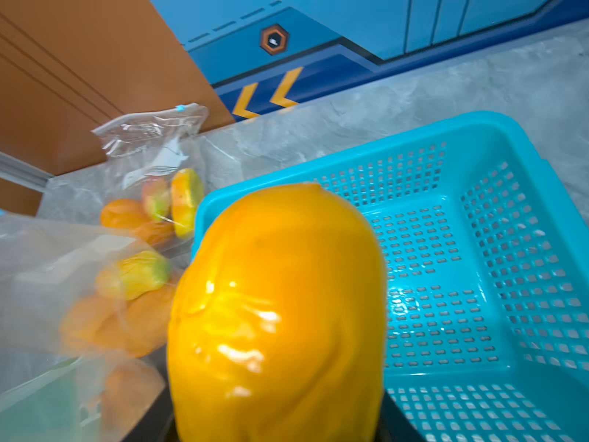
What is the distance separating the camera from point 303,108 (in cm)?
45.1

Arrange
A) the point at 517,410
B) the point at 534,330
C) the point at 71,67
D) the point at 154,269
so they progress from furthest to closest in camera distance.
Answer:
the point at 71,67 → the point at 154,269 → the point at 534,330 → the point at 517,410

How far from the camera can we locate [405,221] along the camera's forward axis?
1.120ft

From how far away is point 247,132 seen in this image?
1.549ft

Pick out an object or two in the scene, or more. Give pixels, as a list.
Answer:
- glossy yellow-orange mango (276, 305)

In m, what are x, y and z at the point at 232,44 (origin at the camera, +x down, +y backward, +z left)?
(-0.252, -0.367, 0.096)

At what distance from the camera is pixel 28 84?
392mm

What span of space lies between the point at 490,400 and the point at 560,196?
0.570 ft

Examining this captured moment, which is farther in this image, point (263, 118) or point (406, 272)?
point (263, 118)

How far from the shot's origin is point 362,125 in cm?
40.9

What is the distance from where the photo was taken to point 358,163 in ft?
0.934

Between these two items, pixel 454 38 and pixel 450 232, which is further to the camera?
pixel 454 38

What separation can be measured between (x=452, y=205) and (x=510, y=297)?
0.361ft

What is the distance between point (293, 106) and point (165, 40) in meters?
0.231

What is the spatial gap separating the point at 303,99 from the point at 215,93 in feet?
0.541

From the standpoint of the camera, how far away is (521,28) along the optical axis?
0.386 m

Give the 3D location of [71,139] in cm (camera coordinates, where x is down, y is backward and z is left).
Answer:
(-17.4, -52.4, 51.2)

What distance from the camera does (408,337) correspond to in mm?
304
